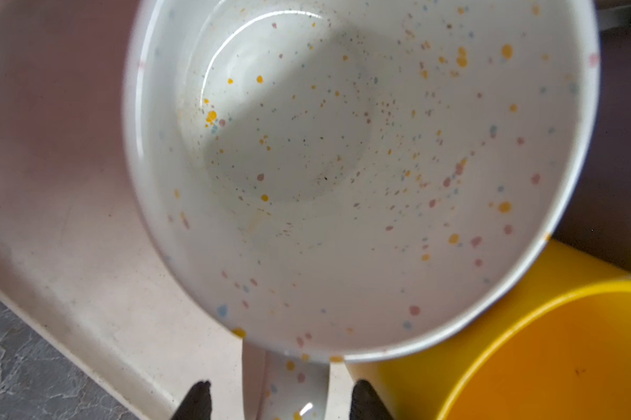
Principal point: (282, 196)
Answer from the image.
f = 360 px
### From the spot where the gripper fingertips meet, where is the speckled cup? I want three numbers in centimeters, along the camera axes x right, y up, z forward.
(1.0, 6.5, 4.1)

